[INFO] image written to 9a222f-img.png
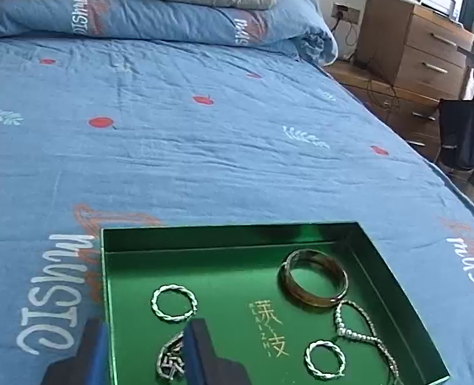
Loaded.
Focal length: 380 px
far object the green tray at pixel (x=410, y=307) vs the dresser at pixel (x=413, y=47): the dresser
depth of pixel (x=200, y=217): 454 millimeters
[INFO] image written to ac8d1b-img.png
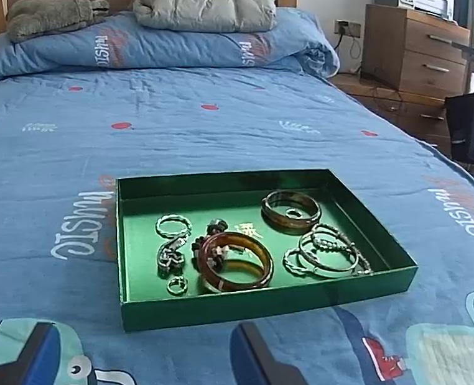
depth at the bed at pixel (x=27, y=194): 480 millimeters
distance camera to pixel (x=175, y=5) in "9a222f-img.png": 1179 millimeters
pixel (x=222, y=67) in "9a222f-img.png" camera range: 1063 millimeters
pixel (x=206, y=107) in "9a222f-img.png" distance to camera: 766 millimeters
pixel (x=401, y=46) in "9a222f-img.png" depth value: 1641 millimeters
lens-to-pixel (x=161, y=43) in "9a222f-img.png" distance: 1182 millimeters
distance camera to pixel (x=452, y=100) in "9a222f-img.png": 1669 millimeters
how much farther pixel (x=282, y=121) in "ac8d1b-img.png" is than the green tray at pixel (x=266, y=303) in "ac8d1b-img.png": 553 millimeters
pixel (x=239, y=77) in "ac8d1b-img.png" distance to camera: 1318 millimeters
